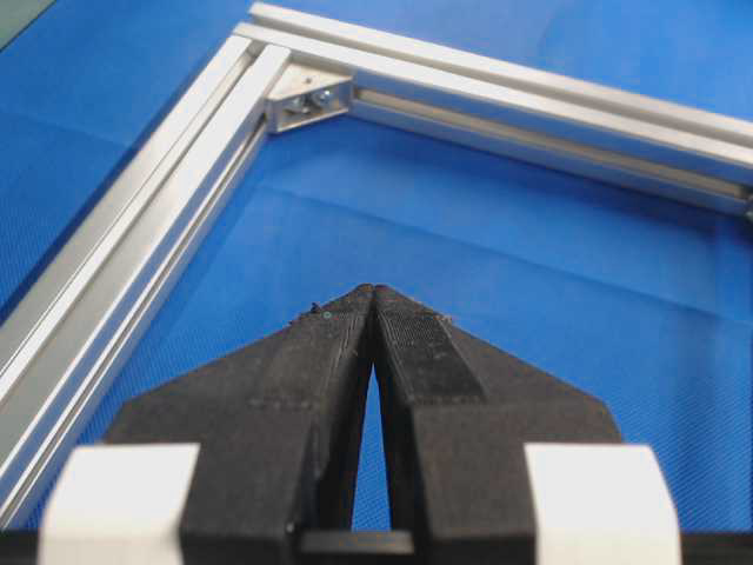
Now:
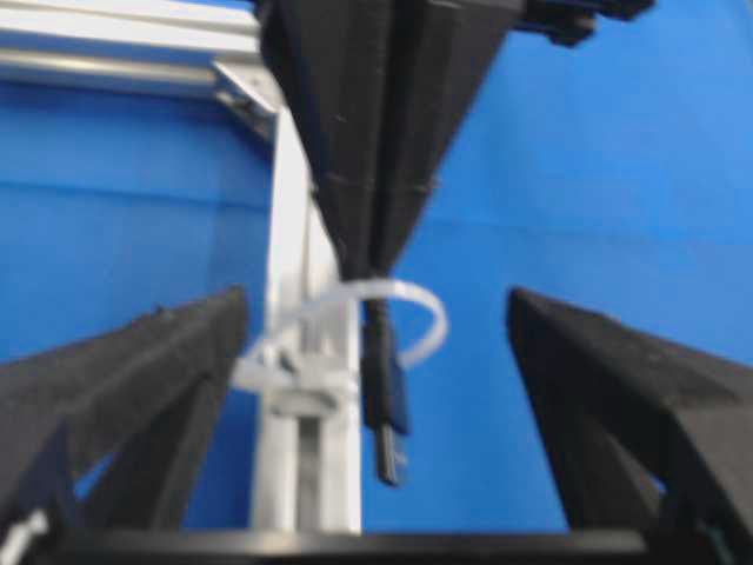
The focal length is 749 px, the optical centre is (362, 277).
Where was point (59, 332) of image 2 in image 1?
hidden
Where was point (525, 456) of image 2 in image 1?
out of view
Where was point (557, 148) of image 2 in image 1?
out of view
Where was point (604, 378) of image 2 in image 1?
on the gripper
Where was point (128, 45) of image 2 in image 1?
[676, 151]
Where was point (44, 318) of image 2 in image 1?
hidden
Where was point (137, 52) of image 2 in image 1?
[678, 158]
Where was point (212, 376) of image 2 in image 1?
on the gripper
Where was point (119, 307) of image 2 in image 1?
[666, 422]
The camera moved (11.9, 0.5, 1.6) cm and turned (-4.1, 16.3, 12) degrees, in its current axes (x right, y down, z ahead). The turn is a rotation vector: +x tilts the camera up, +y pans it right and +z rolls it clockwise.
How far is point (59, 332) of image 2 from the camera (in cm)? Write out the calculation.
Same point in image 1: hidden, so can't triangulate
Estimated depth ≈ 25.1 cm
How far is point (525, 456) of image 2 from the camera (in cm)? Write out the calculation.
Same point in image 1: out of view, so can't triangulate
Estimated depth ≈ 25.4 cm
